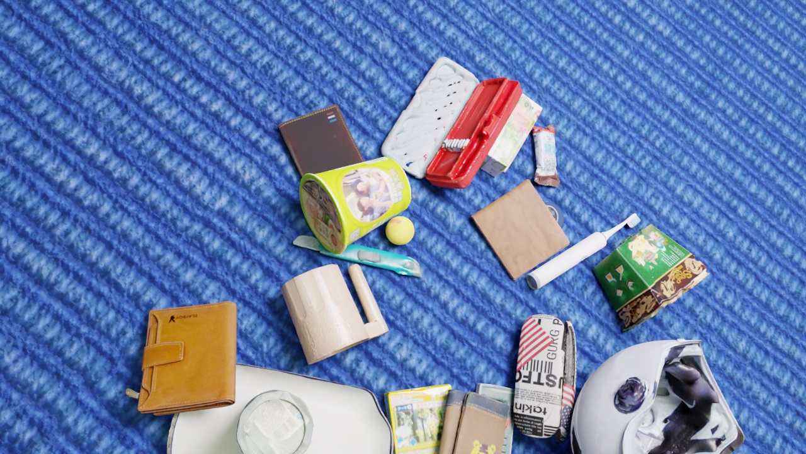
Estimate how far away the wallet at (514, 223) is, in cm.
84.8
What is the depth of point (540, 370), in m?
0.76
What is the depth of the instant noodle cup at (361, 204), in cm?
77.7
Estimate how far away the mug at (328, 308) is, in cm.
74.7
